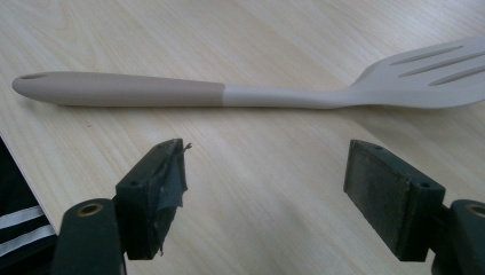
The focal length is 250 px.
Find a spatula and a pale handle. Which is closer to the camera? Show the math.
Spatula: pixel (431, 77), depth: about 16.2 cm
Pale handle: pixel (64, 88), depth: about 14.0 cm
Depths: 14.0 < 16.2
Answer: pale handle
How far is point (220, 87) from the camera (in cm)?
15.6
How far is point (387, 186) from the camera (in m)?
0.076
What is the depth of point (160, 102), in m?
0.151
